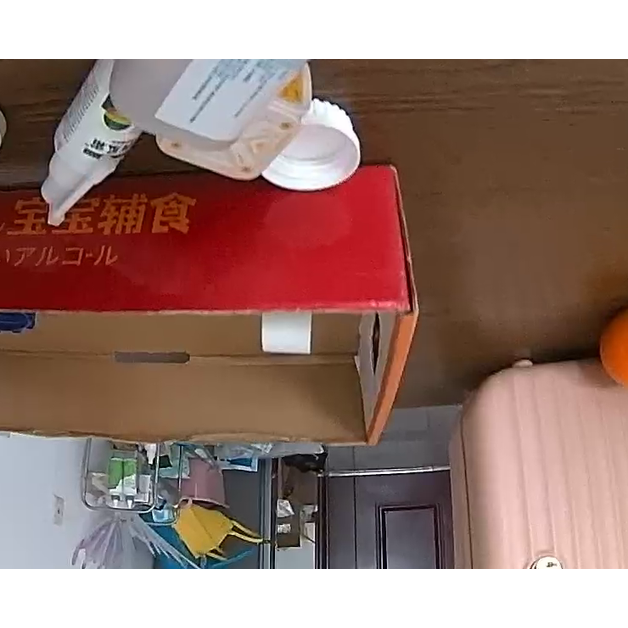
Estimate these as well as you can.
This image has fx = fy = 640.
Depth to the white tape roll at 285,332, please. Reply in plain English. 33 cm.
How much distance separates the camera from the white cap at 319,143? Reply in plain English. I'd estimate 24 cm.
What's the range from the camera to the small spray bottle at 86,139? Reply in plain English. Around 21 cm.
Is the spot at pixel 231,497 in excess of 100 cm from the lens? Yep
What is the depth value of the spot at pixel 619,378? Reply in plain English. The spot at pixel 619,378 sits about 43 cm away.
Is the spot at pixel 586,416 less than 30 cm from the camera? Nope
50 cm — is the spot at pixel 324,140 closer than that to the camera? Yep
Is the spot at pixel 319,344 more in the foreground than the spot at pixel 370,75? Nope
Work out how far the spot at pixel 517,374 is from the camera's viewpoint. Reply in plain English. It's 49 cm away.
